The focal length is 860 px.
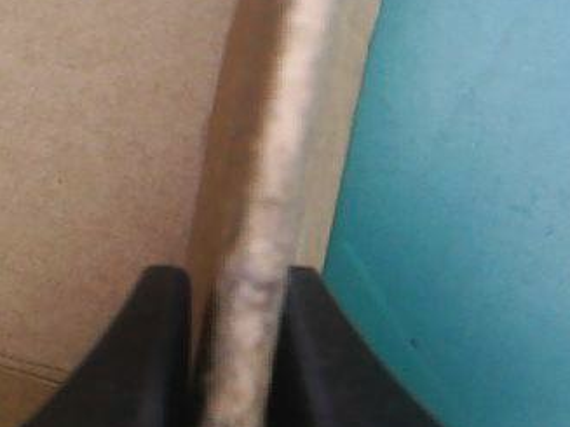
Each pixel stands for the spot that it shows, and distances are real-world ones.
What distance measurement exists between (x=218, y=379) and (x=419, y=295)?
0.091m

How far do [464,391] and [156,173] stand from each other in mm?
76

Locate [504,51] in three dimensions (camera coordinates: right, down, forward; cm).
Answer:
(4.4, -3.3, 17.6)

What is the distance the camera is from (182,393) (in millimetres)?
105

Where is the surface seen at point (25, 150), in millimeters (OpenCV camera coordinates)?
(-57, -14, 187)

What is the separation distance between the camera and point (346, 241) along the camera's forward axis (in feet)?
0.597

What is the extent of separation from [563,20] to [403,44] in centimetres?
3.1

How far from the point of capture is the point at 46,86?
18.6 cm

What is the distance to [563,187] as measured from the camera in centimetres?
17.6

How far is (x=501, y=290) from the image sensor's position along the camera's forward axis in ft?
0.585

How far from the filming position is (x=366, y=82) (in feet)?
0.591

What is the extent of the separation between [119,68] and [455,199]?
3.00 inches

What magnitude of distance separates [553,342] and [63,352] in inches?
3.91

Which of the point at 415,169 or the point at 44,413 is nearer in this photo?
the point at 44,413

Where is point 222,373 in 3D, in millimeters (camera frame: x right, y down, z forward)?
(-7, 17, 96)

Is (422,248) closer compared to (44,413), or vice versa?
(44,413)

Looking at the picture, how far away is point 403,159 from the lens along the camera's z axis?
0.589ft

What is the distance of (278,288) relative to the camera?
97 millimetres

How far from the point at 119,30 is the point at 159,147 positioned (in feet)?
0.090

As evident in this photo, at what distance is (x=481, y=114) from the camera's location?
17.7cm
